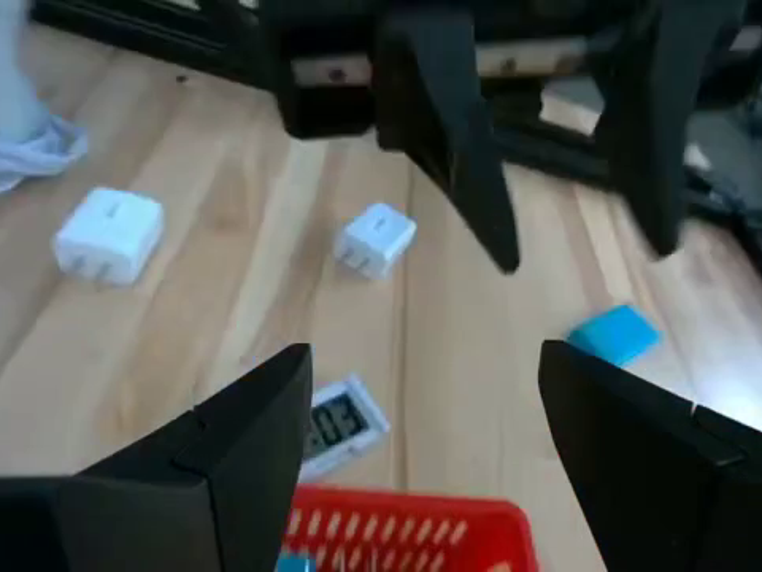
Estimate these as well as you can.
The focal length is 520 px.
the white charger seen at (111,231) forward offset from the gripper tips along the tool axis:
165 millimeters
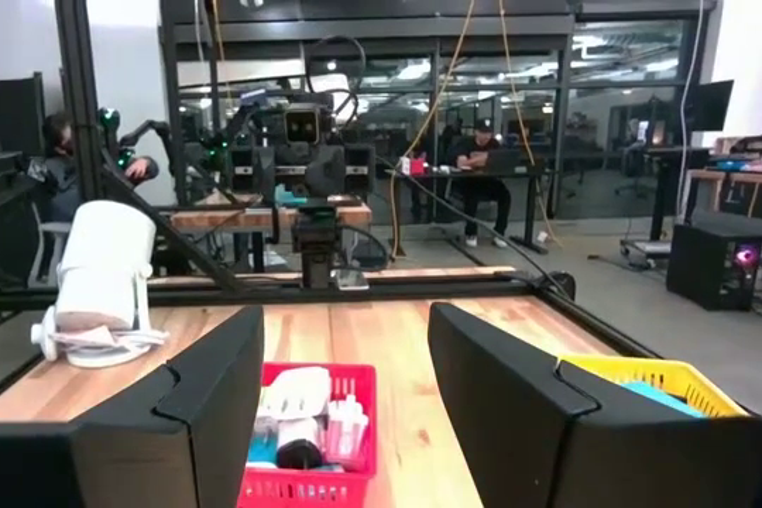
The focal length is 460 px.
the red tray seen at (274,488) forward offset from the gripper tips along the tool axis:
128 millimeters
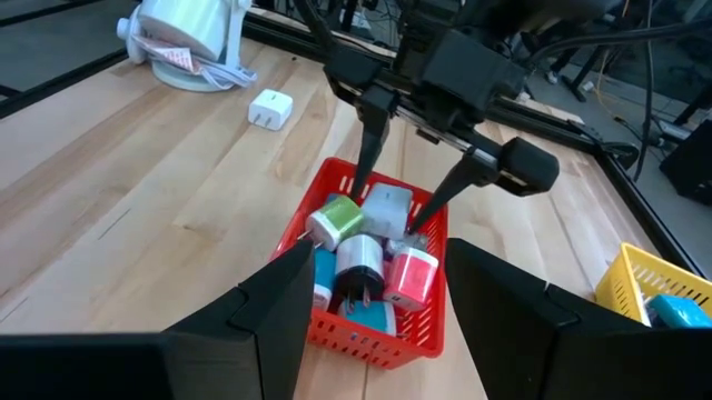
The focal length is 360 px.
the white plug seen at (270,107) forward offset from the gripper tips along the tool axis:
332 millimeters
